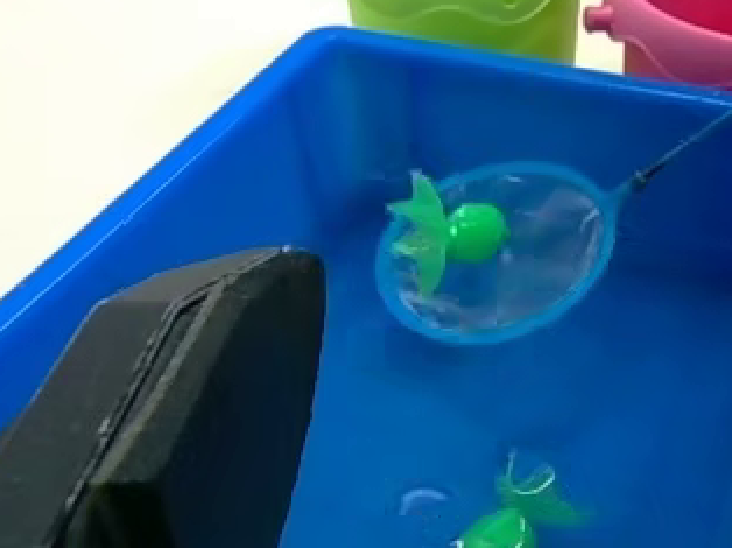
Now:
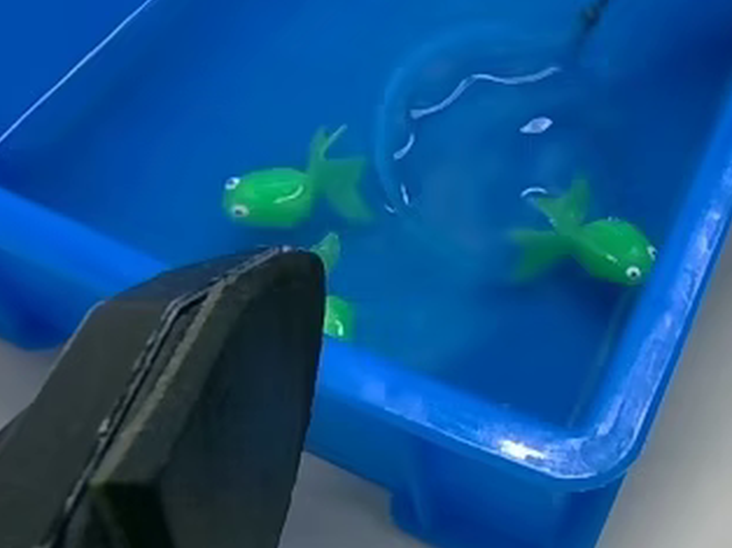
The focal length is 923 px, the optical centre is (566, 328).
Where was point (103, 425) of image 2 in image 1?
on the gripper
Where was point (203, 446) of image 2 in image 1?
on the gripper
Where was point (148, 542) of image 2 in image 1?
on the gripper
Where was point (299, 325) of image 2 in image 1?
on the gripper
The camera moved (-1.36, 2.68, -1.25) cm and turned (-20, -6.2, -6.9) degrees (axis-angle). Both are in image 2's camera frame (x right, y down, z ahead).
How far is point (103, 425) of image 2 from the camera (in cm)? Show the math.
Match in image 1: it moves with the camera, so can't triangulate
Depth ≈ 6.0 cm
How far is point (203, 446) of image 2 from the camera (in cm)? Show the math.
Match in image 1: it moves with the camera, so can't triangulate
Depth ≈ 6.4 cm
